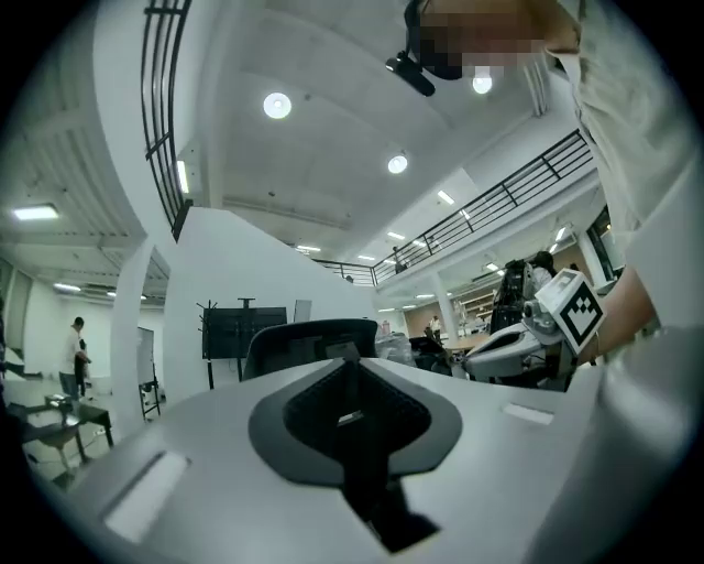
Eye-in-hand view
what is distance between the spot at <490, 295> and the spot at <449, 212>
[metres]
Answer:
4.409 m
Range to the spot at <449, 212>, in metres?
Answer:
6.756 m
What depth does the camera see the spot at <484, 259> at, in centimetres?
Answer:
430.7 cm
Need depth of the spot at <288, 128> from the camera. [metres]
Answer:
3.291 m
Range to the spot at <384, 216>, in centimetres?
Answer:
691.4 cm
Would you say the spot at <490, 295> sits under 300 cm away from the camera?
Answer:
no
